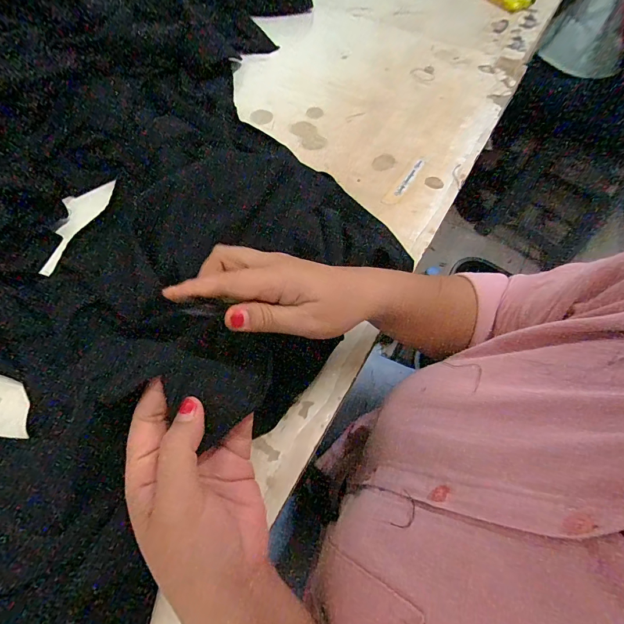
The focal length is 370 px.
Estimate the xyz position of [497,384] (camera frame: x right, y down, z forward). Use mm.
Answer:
(120, 47, 238)

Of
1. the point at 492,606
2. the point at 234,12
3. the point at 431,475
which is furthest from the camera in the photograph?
the point at 234,12

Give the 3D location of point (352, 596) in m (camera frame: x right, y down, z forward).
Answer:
(0.025, 0.173, 0.225)

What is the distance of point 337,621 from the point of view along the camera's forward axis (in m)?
0.23

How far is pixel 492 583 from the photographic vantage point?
0.17m

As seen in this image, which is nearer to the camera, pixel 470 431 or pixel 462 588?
pixel 462 588

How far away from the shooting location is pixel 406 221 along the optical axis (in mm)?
499

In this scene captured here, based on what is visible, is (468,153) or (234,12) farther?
(234,12)

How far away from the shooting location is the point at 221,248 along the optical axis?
10.37 inches

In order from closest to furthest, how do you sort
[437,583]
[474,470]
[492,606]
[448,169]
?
[492,606], [437,583], [474,470], [448,169]

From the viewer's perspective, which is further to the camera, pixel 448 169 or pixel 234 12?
pixel 234 12

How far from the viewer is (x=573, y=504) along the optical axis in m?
0.17

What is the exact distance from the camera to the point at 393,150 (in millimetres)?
561

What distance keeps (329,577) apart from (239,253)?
0.23 metres

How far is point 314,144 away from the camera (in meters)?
0.57

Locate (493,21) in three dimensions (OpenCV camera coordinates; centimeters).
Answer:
(36.5, -58.4, 74.0)

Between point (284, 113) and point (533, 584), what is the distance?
0.73 metres

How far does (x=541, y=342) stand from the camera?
242 millimetres

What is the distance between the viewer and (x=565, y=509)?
16.9 cm

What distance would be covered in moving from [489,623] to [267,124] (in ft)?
2.00

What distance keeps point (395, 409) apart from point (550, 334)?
0.406 feet

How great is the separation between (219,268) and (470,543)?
22.2 cm

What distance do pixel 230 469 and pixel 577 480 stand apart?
18.6 centimetres
